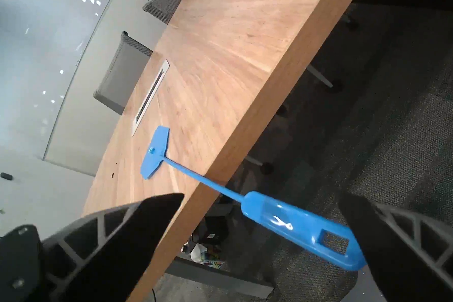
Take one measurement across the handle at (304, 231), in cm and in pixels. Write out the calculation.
Physical size ≈ 2.2 cm
Endpoints: (297, 244), (314, 214)
Apparent size = √((314 − 297)² + (244 − 214)²) = 34 px
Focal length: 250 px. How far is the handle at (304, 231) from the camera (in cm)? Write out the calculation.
Distance = focal length × physical size ÷ apparent size = 250 × 2.2 ÷ 34 = 16.2 cm
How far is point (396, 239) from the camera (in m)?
0.070
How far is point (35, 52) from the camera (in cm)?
226.7
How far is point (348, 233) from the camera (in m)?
0.130
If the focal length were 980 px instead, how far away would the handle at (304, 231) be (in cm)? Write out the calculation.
Distance = focal length × physical size ÷ apparent size = 980 × 2.2 ÷ 34 = 63.4 cm
